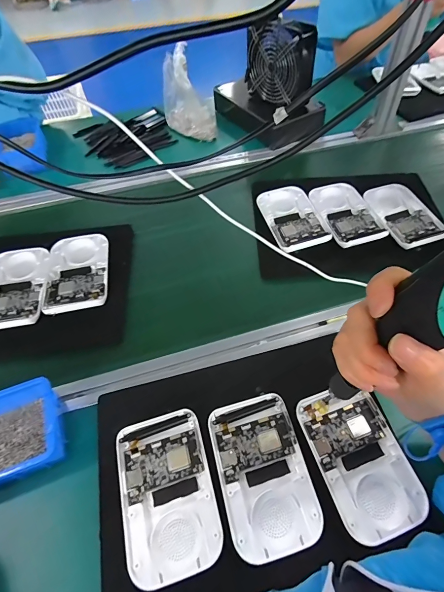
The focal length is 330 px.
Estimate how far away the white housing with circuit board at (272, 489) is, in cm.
37.2
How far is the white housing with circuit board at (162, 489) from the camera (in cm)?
36.3
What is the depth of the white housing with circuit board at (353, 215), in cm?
61.0
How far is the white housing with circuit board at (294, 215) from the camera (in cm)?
60.3
